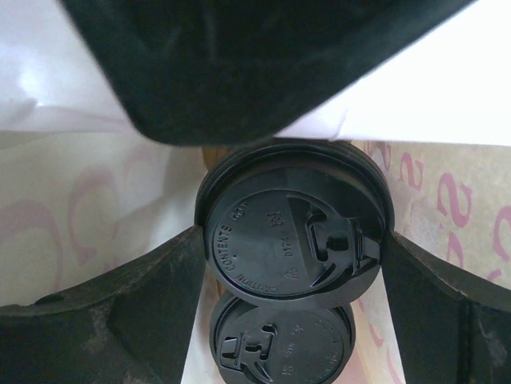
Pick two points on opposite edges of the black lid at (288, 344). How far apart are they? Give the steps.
True span ≈ 7.2 cm
Edge pixels: (211, 336), (352, 351)
Span in the image = √((352 − 211)² + (351 − 336)²) = 142 px
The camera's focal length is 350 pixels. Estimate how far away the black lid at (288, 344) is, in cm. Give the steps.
Distance from the camera = focal length × true span ÷ span in the image = 350 × 7.2 ÷ 142 = 17.7 cm
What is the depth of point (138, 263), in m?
0.103
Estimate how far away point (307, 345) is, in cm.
17.8
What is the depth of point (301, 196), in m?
0.136
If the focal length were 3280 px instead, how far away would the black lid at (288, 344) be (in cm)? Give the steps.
Distance from the camera = focal length × true span ÷ span in the image = 3280 × 7.2 ÷ 142 = 166.3 cm
